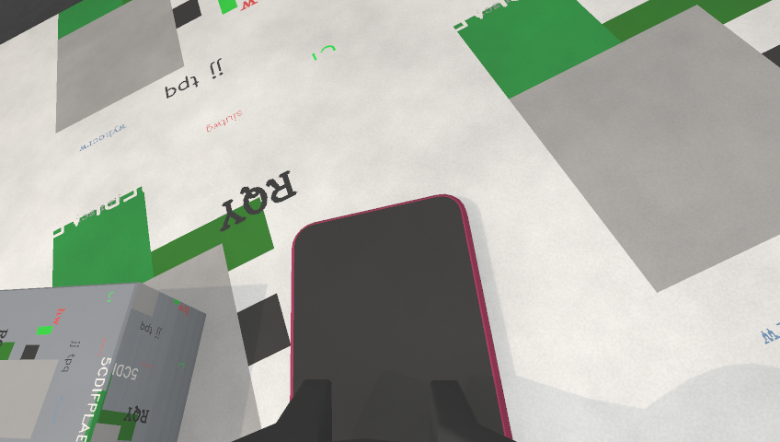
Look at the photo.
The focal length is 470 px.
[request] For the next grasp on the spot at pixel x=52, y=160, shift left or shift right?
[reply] Left
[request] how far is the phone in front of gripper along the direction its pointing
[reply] 0.028 m
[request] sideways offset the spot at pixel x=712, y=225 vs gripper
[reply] Right 0.113 m
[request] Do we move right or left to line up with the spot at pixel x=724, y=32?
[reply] Right
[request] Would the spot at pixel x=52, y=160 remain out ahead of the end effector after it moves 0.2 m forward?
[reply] No
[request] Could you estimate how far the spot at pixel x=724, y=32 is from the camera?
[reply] 0.194 m
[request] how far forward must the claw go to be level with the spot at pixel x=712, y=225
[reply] 0.024 m
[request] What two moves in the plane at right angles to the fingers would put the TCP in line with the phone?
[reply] Right 0.004 m and up 0.021 m
